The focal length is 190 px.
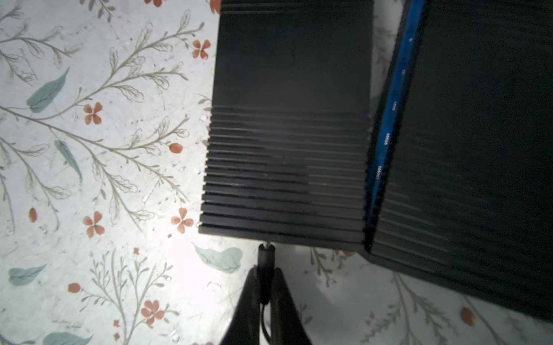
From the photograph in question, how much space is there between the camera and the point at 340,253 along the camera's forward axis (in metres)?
0.098

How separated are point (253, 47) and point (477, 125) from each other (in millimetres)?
98

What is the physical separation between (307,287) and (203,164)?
3.23 inches

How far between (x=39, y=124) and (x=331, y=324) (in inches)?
7.99

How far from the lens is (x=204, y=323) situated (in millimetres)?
104

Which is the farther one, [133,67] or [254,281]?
[133,67]

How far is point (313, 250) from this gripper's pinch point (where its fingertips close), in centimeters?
2.8

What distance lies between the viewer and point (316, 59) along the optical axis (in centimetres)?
8.4

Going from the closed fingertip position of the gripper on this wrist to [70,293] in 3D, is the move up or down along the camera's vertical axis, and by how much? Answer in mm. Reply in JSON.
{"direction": "down", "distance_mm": 18}

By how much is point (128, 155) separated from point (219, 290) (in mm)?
89

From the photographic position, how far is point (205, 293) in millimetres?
105

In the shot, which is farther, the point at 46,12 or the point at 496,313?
the point at 46,12

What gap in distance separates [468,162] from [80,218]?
196 mm

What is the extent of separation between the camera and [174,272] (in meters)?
0.107

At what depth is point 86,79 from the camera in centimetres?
12.0

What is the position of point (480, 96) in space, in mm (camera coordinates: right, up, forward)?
(86, 27, 78)

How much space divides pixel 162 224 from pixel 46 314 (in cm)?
8.8

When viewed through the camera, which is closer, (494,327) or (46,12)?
(494,327)

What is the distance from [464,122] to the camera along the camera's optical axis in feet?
0.255

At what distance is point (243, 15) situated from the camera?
0.090 m

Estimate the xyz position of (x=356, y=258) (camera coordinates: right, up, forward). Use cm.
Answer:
(4.5, -4.3, 9.7)

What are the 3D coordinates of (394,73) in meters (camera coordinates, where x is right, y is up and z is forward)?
(0.061, 0.043, 0.092)

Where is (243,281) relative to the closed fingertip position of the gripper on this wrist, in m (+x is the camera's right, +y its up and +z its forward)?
(-0.011, -0.006, 0.009)

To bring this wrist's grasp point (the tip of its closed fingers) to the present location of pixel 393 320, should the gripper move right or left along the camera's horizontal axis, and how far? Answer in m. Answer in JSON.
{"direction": "right", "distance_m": 0.063}

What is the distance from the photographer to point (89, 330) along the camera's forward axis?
0.110 m
